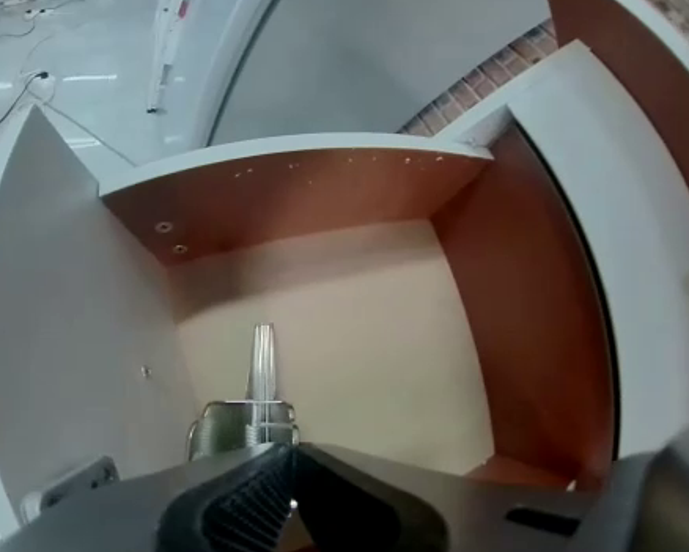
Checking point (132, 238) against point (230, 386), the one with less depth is point (132, 238).
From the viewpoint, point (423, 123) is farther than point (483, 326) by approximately 49.1 cm.
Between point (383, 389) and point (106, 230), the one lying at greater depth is point (383, 389).
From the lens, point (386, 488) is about 5.5 cm away.
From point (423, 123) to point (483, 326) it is 72.6 cm.
